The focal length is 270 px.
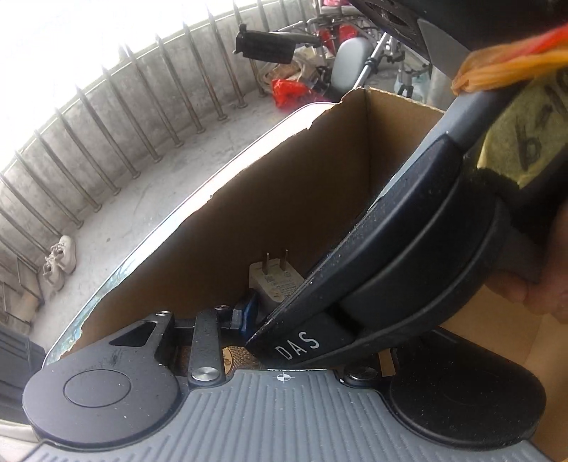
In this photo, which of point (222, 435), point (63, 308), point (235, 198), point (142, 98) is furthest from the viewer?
point (142, 98)

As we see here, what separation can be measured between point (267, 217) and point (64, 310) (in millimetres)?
1266

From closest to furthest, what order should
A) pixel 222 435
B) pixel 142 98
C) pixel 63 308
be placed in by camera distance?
pixel 222 435 < pixel 63 308 < pixel 142 98

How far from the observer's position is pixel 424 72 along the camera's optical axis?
874mm

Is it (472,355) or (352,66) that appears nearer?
(472,355)

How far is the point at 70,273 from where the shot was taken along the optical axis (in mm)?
971

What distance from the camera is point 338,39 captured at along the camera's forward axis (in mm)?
1052

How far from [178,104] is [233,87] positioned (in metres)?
0.33

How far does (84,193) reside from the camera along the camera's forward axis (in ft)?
3.61

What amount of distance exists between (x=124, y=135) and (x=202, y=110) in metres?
0.45

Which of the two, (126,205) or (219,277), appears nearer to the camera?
(219,277)

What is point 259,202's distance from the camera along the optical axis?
6.27 inches

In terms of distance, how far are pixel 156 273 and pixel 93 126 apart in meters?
1.33

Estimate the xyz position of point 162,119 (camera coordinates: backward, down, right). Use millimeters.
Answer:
(-1189, -607, -657)

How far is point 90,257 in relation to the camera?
994 millimetres

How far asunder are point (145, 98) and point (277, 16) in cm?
86.7

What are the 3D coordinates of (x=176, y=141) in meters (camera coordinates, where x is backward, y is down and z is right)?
(-1.286, -0.511, -0.601)

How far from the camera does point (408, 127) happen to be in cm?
15.5

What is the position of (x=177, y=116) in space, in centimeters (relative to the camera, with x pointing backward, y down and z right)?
(-123.1, -63.9, -58.8)

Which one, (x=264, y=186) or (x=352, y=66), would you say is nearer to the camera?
(x=264, y=186)

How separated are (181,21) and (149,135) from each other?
62.5 centimetres

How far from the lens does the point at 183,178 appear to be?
1.13 meters

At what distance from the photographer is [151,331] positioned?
8.3cm
